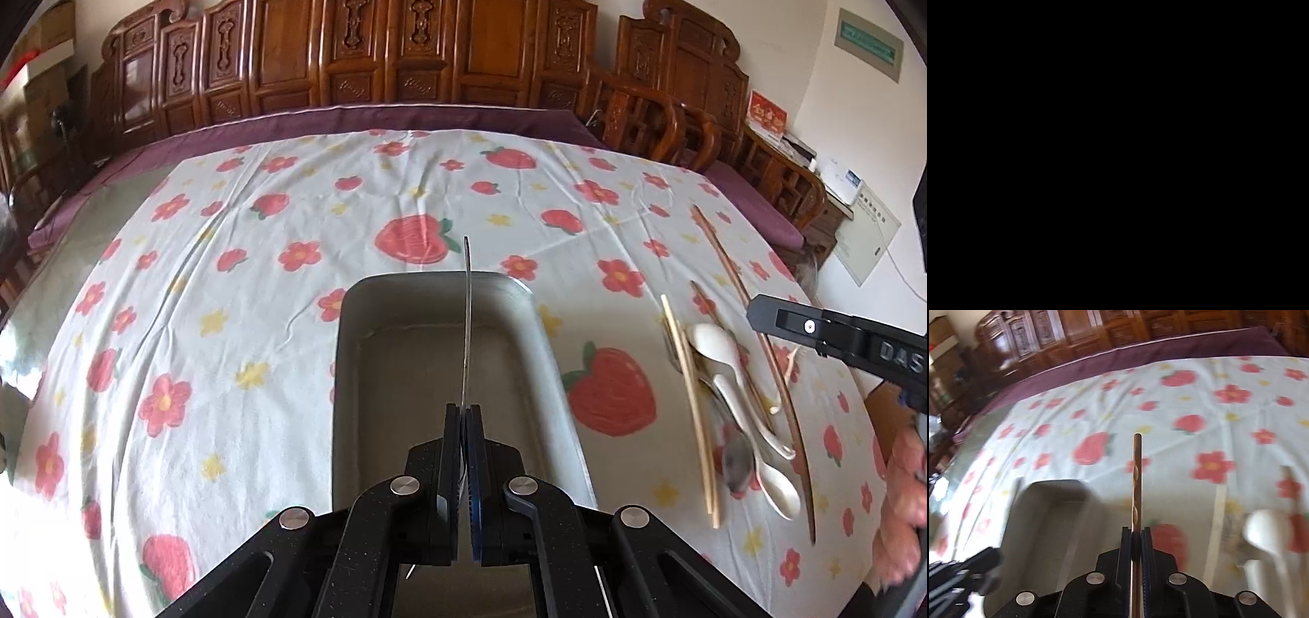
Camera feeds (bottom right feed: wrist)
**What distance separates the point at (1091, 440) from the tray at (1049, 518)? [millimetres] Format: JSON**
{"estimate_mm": 164}

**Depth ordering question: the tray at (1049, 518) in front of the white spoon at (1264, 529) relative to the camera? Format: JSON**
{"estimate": false}

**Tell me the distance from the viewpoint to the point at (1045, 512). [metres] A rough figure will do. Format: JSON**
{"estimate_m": 0.33}

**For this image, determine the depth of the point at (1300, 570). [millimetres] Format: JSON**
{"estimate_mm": 150}

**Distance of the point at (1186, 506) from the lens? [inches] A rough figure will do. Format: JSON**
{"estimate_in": 10}

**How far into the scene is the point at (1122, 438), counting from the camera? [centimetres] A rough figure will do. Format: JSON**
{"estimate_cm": 38}

